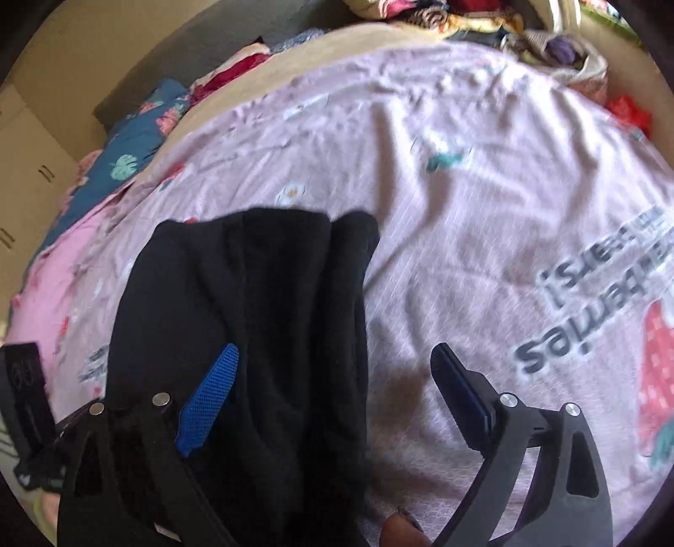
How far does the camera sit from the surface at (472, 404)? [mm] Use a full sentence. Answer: The z-distance from the camera to the surface at (472, 404) is 70 mm.
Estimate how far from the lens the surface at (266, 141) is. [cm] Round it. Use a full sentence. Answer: In camera coordinates, the surface at (266, 141) has a depth of 31 cm.
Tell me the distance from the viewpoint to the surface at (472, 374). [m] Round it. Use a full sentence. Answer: In this image, the depth of the surface at (472, 374) is roughly 0.08 m.
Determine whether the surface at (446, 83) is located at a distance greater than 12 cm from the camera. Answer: yes
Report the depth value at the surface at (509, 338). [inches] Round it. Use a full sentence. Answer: The range from the camera to the surface at (509, 338) is 4 in.
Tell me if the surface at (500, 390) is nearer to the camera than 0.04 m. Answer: no
